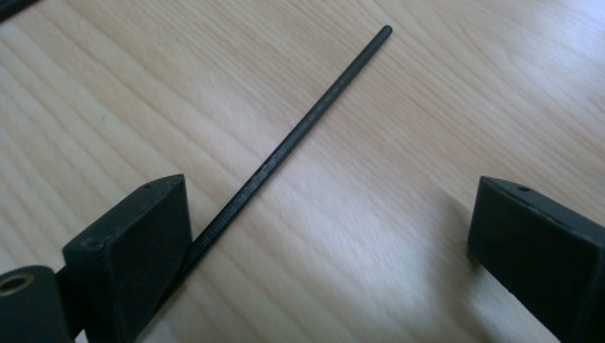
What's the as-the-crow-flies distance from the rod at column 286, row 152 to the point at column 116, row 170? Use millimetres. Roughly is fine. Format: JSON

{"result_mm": 59}

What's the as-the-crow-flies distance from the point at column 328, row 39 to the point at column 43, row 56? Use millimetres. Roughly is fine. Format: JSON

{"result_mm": 117}

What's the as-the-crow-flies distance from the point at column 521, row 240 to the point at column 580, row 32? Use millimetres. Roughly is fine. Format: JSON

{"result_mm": 120}

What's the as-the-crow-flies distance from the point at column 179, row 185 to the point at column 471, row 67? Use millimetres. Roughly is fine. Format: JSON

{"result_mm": 118}

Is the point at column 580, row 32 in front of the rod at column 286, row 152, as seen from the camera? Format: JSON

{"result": false}

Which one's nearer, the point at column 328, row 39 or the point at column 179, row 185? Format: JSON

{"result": "point at column 179, row 185"}

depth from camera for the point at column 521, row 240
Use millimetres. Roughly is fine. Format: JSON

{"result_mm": 70}

